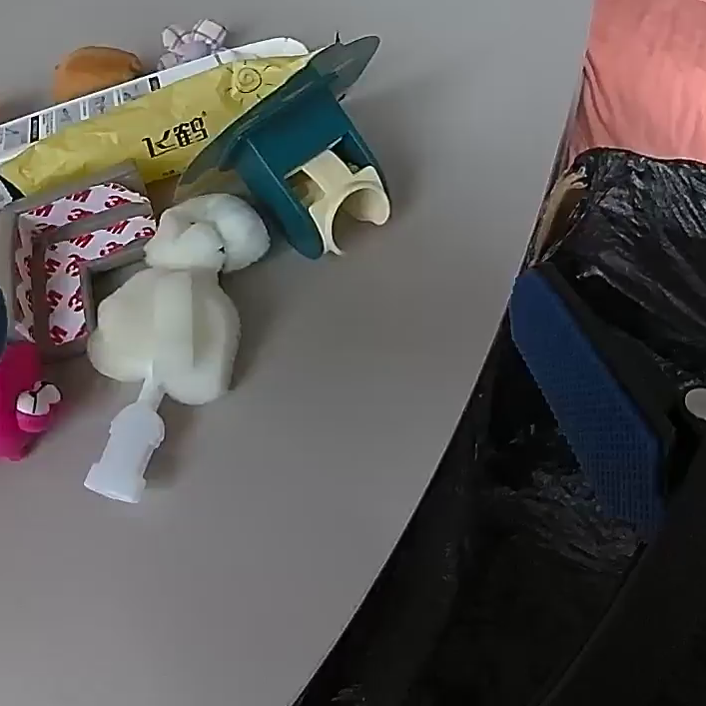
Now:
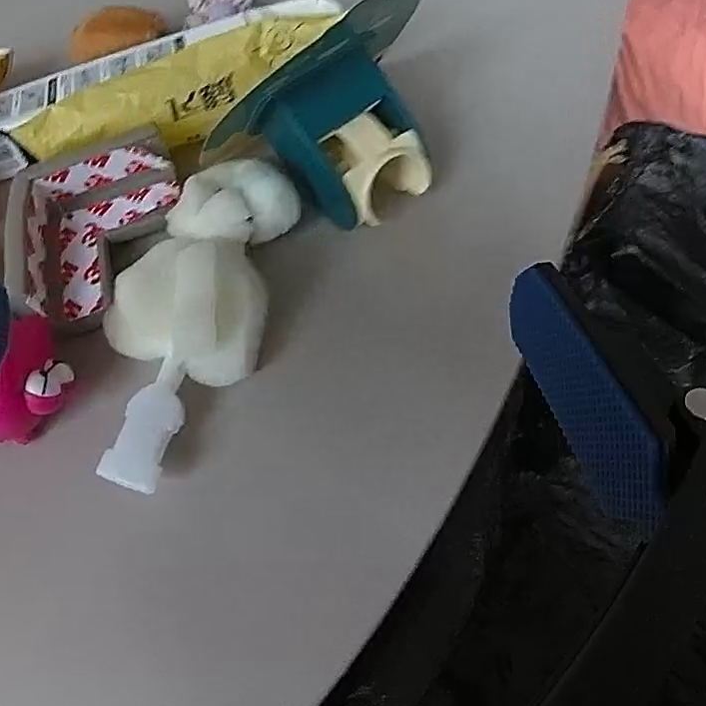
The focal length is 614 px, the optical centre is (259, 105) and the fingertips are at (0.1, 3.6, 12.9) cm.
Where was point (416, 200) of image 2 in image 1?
[377, 230]
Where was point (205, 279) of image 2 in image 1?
[182, 306]
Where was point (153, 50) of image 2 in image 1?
[129, 90]
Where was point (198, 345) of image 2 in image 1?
[176, 366]
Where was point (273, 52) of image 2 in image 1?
[243, 92]
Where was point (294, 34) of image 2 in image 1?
[262, 75]
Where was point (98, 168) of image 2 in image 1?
[79, 202]
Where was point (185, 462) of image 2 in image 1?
[167, 475]
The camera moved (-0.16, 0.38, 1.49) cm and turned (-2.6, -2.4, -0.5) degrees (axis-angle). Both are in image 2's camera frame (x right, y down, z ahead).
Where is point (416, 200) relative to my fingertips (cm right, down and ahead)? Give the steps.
Same point in image 1: (377, 230)
Lens distortion: too large to triangulate
Depth ≈ 20.5 cm
Right of the camera ≈ 5.4 cm
Down from the camera ≈ 3.3 cm
Offset = (right, down, depth) − fingertips = (5.4, 3.3, 20.5) − (0.1, 3.6, 12.9) = (5.3, -0.3, 7.6) cm
Between the fingers? no
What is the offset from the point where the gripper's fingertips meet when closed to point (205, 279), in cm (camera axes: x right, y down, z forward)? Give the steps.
Same point in image 1: (182, 306)
Lens distortion: small
Corrected for the turn = (182, 306) rotated by (2.6, 2.4, 0.5) degrees = (207, 274)
Disparity in y = 274 − 279 = -5 px, too small to triangulate
Depth ≈ 16.7 cm
Right of the camera ≈ -1.5 cm
Down from the camera ≈ 4.9 cm
Offset = (right, down, depth) − fingertips = (-1.5, 4.9, 16.7) − (0.1, 3.6, 12.9) = (-1.6, 1.3, 3.8) cm
Between the fingers? no
